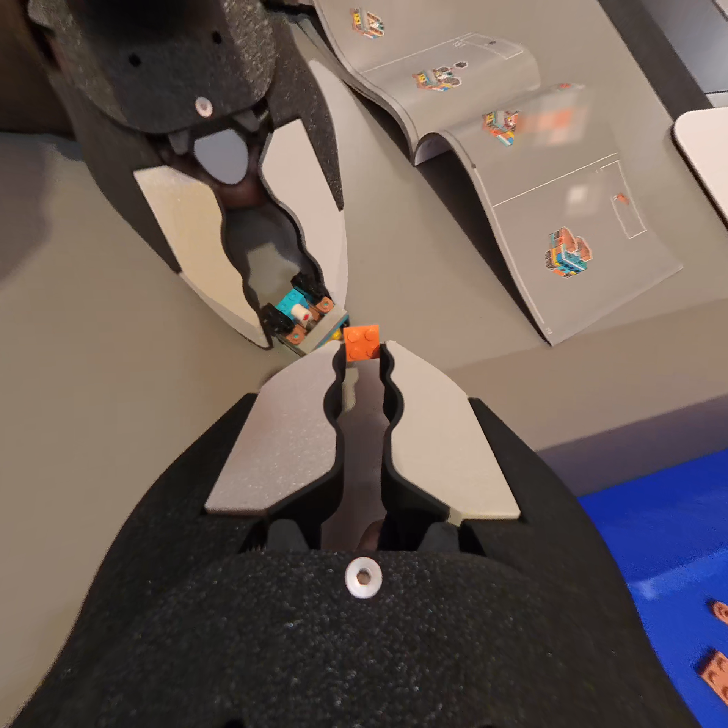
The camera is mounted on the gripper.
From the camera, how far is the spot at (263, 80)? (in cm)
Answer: The distance from the camera to the spot at (263, 80) is 12.3cm.
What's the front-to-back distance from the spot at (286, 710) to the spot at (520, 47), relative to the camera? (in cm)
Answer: The offset in depth of the spot at (520, 47) relative to the spot at (286, 710) is 20.3cm.
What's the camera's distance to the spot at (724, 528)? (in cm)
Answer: The spot at (724, 528) has a depth from the camera of 9.9cm.
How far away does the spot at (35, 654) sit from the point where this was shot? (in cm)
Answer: The estimated depth of the spot at (35, 654) from the camera is 14.2cm.
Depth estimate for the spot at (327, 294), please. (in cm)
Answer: From the viewpoint of this photo, the spot at (327, 294) is 16.9cm away.
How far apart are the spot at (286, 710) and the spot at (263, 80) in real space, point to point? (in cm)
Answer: The spot at (286, 710) and the spot at (263, 80) are 18.1cm apart.
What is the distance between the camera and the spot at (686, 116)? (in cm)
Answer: The spot at (686, 116) appears at a camera distance of 26.0cm.
